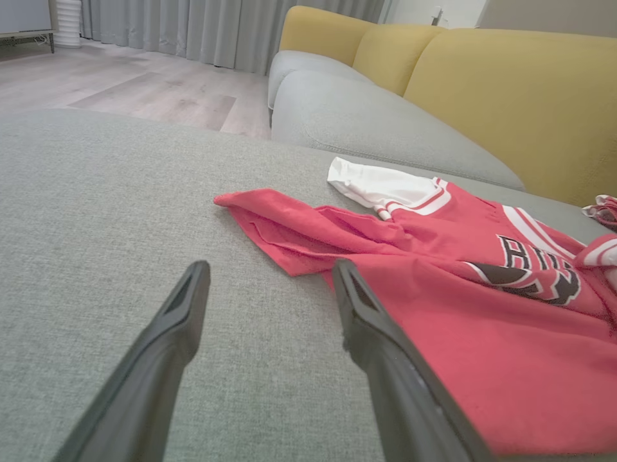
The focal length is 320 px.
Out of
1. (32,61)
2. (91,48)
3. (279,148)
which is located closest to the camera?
(279,148)

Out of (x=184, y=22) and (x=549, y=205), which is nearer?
(x=549, y=205)

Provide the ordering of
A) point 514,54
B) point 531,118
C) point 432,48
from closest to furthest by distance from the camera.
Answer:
point 531,118, point 514,54, point 432,48

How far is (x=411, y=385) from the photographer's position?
0.067m

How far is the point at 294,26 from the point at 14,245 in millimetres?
2858

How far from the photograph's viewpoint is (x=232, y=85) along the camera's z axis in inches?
103.28

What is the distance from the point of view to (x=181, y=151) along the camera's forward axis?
333 millimetres

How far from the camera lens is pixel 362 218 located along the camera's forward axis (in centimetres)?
25.8

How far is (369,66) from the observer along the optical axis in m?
2.224

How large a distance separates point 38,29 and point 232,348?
9.755 ft

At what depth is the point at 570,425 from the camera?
0.563ft

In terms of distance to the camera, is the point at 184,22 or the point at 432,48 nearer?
the point at 432,48

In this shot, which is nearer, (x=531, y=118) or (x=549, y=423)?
(x=549, y=423)

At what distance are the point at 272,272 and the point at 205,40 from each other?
372.1cm

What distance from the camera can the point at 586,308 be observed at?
0.247 m

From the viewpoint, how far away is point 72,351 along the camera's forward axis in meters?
0.137

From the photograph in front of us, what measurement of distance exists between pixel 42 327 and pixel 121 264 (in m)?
0.054

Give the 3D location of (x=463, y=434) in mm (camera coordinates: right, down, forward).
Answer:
(28, 37, 57)

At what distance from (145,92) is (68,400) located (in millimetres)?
2151

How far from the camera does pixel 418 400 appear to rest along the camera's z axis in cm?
6.4

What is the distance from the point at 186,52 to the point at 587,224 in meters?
3.721

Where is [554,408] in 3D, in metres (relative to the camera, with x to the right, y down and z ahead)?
(0.134, 0.097, 0.177)

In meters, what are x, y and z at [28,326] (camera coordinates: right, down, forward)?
(-0.140, 0.048, 0.138)
